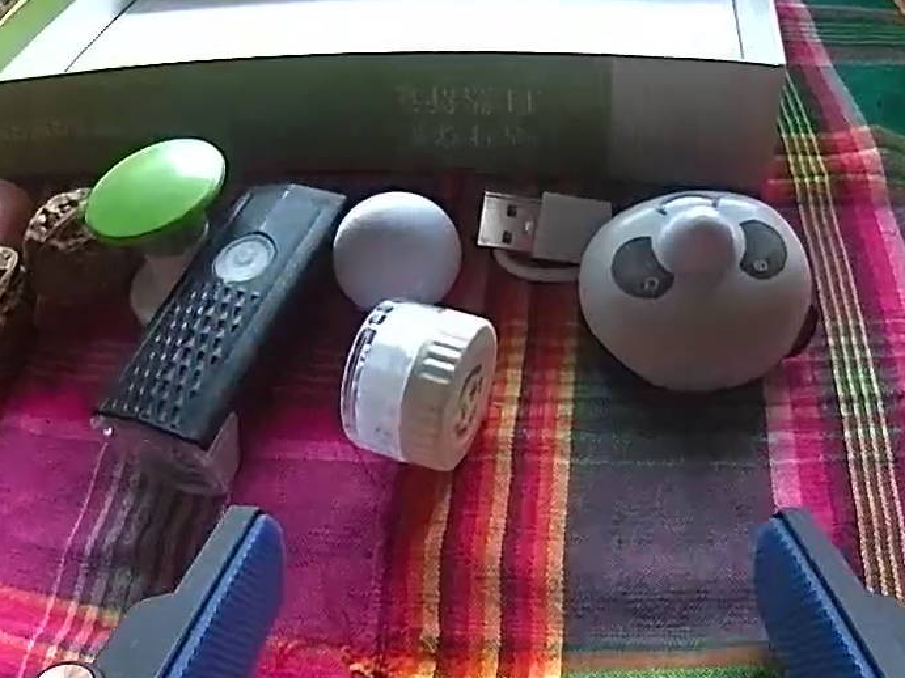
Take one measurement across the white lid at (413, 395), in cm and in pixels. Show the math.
Real size ≈ 2.6 cm
Endpoints: (399, 460), (434, 306)
Apparent size = √((434 - 399)² + (460 - 306)²) = 158 px
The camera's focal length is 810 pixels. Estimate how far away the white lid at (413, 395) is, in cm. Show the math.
Depth = focal length · real size / apparent size = 810 · 2.6 / 158 = 13.3 cm
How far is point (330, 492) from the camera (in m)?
0.14
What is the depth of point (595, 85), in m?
0.17
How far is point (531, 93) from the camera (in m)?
0.17
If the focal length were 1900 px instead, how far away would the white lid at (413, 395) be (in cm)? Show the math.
Depth = focal length · real size / apparent size = 1900 · 2.6 / 158 = 31.3 cm
